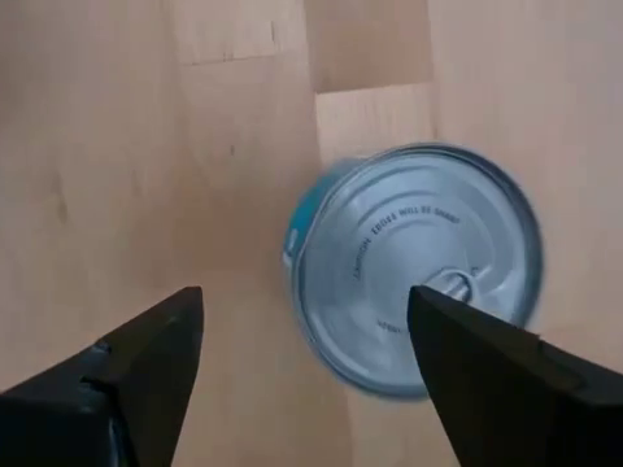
Q1. How much further from the lens than the surface at (21, 73) is the surface at (231, 392)? Roughly is fine.
A1. 3 cm

Q2. Taking depth into account, what's the distance between the surface at (192, 192) and the surface at (142, 57)?
[A] 21 cm
[B] 10 cm
[C] 5 cm
A2. [C] 5 cm

Q3. What's the z-distance of the surface at (59, 96) from the camera?
[A] 9 cm
[B] 14 cm
A3. [B] 14 cm

